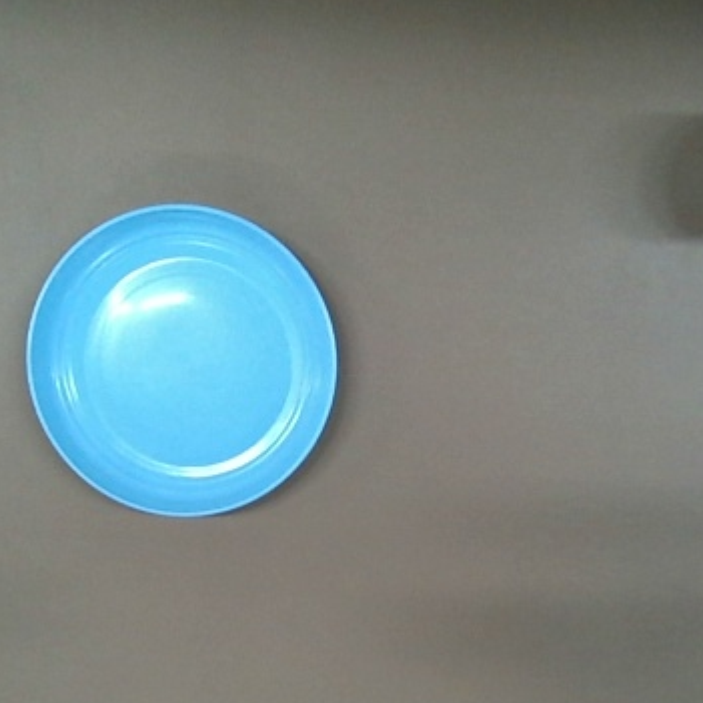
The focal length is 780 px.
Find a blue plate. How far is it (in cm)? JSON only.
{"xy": [181, 341], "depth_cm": 51.3}
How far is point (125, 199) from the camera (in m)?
0.506
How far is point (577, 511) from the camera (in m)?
0.534
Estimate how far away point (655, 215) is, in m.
0.504
